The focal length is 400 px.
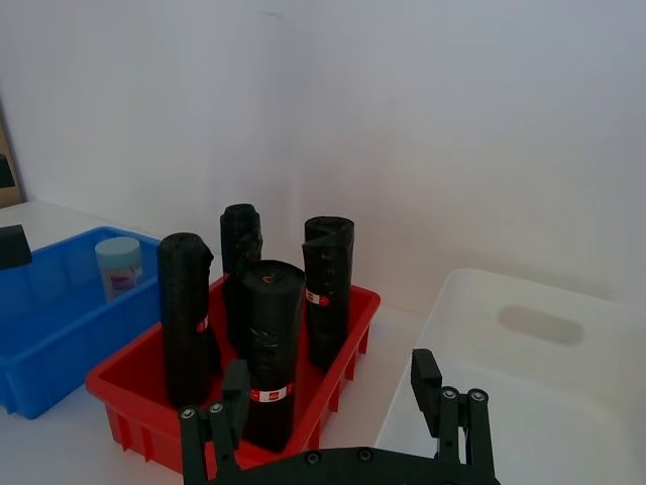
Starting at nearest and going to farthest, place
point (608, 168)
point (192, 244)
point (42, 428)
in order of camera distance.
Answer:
point (192, 244), point (42, 428), point (608, 168)

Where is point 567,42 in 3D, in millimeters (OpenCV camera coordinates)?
(224, -182, 358)

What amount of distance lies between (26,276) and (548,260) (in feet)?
1.969

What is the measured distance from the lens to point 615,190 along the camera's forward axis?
1.274 feet

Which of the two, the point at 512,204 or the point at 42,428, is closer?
the point at 42,428

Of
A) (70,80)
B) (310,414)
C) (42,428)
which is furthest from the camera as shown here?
(70,80)

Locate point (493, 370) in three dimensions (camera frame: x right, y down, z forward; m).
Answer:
(0.186, 0.138, 0.427)

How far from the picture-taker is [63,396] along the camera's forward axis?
36.4cm

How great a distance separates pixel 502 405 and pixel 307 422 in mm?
220

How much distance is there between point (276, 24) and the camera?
468mm

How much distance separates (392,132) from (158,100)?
0.354 meters

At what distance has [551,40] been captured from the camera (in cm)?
36.3

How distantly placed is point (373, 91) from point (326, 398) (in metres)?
0.332

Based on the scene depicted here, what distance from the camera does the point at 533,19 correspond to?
362 millimetres

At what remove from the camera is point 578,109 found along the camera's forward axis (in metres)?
0.375

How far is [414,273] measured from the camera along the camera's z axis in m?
0.522

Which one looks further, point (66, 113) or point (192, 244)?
point (66, 113)

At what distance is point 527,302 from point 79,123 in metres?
0.725

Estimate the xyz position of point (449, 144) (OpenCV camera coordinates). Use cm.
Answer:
(14.2, -10.9, 44.0)

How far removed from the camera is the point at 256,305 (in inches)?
10.47

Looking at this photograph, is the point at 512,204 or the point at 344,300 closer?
the point at 344,300

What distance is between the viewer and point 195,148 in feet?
1.935

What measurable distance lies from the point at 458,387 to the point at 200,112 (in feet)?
1.584
